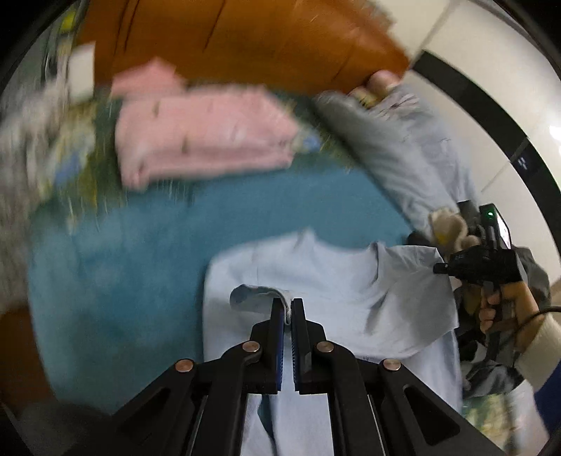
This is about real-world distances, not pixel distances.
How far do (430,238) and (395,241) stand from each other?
0.146 m

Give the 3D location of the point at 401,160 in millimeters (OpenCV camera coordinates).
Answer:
(321, -235, 491)

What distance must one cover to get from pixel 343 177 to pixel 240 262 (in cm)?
35.3

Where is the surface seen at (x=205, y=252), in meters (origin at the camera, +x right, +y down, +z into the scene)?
(-0.088, 0.007, 0.234)

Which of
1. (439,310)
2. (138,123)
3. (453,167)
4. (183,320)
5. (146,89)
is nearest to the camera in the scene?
(183,320)

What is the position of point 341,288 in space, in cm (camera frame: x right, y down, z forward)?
(7.9, 5.8, 28.1)

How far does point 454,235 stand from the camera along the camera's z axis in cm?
39.7

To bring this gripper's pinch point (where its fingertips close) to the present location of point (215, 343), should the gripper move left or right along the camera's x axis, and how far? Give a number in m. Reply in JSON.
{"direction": "left", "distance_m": 0.062}

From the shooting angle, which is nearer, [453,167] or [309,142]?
[309,142]

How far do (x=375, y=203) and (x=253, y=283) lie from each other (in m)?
0.369

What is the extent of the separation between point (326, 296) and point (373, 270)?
0.376 feet

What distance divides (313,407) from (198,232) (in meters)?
0.234

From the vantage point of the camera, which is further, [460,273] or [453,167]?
[453,167]

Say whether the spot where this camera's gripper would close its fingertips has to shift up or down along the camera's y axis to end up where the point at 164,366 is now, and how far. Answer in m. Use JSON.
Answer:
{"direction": "down", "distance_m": 0.073}

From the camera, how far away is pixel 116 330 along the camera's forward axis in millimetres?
145

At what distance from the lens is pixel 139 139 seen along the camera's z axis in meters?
0.202

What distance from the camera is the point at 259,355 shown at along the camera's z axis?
0.073 meters

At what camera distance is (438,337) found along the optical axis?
24.4cm

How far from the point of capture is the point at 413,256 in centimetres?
33.8

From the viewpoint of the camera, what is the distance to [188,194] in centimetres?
26.9

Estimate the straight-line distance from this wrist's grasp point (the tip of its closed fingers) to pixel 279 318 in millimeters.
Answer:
29

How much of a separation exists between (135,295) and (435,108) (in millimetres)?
1288

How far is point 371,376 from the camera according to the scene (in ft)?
0.197

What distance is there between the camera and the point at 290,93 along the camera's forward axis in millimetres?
756

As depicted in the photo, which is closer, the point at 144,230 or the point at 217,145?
the point at 144,230

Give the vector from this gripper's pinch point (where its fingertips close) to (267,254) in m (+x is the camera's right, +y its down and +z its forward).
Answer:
(-0.020, -0.024, 0.128)

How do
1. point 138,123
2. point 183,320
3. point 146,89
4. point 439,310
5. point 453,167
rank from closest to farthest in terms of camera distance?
point 183,320, point 138,123, point 439,310, point 146,89, point 453,167
